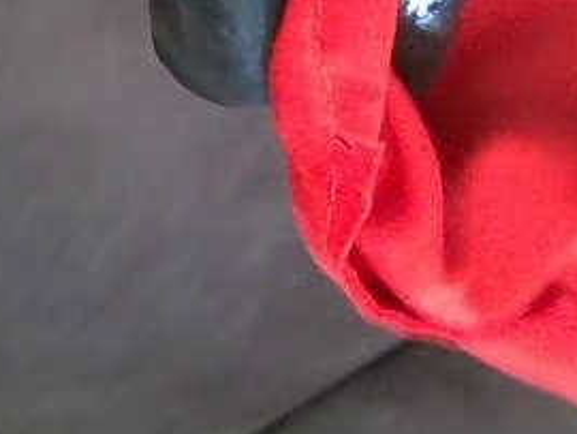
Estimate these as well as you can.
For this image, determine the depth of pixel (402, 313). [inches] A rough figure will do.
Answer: 3
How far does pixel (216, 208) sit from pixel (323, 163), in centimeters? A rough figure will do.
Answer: 42
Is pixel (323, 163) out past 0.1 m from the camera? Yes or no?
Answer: no
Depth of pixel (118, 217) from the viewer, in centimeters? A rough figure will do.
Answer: 49
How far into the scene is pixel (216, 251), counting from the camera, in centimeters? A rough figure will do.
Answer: 52
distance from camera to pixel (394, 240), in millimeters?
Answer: 78
